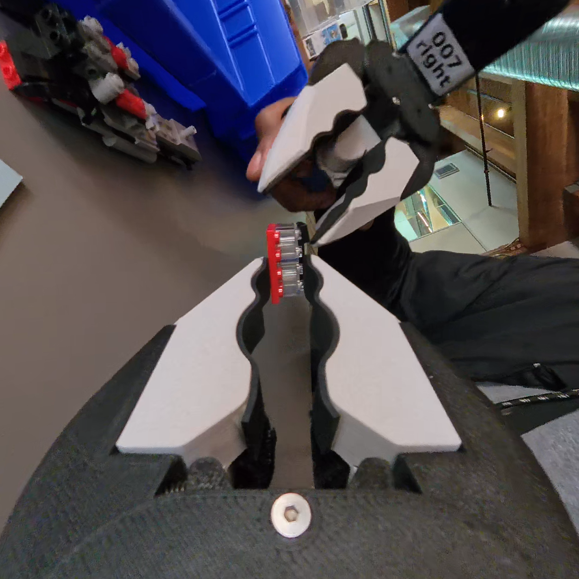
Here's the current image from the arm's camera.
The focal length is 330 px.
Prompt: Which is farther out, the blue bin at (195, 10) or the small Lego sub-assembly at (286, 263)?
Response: blue bin

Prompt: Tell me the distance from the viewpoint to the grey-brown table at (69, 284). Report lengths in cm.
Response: 12.1

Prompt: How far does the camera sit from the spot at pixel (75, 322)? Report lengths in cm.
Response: 11.8

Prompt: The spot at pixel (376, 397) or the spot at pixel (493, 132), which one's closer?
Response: spot at pixel (376, 397)

